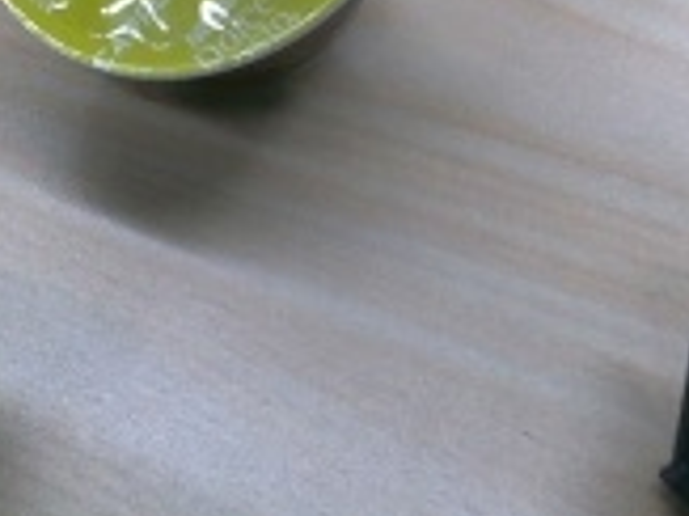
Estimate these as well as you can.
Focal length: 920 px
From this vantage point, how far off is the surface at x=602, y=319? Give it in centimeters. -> 11.5 centimeters
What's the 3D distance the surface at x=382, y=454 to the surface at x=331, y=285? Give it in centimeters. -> 2.2 centimeters
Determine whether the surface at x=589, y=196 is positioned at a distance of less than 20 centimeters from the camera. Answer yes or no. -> yes
